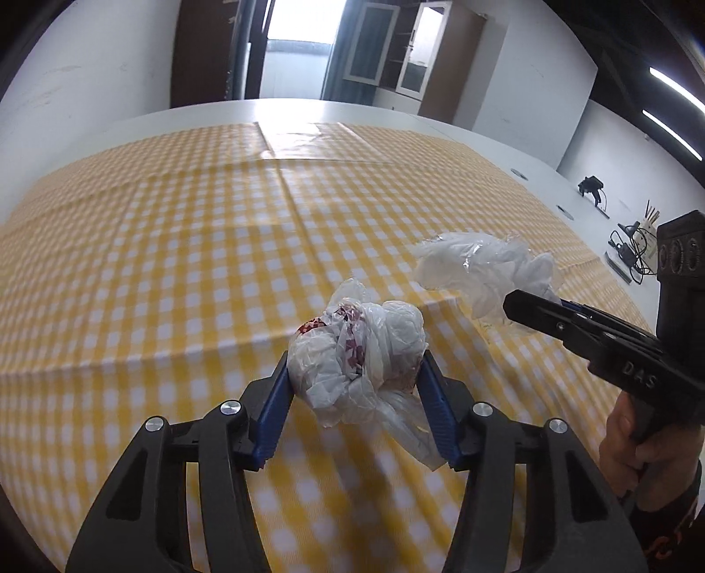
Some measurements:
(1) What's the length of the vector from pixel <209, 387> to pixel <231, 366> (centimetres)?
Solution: 1.8 centimetres
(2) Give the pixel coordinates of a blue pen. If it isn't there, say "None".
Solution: None
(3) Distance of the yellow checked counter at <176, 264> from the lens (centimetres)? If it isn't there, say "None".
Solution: 17.9 centimetres
